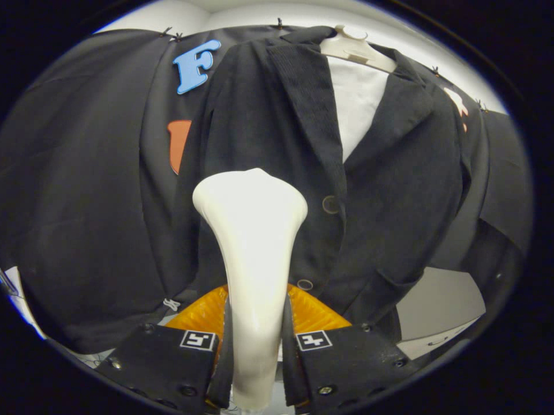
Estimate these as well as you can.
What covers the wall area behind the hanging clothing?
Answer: Dark fabric hangs like a curtain behind the clothing.
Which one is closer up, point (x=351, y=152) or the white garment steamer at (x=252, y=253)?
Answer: the white garment steamer at (x=252, y=253)
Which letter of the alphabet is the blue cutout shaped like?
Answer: The blue cutout is shaped like the letter F.
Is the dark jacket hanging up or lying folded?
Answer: The dark jacket is hanging up on a hanger.
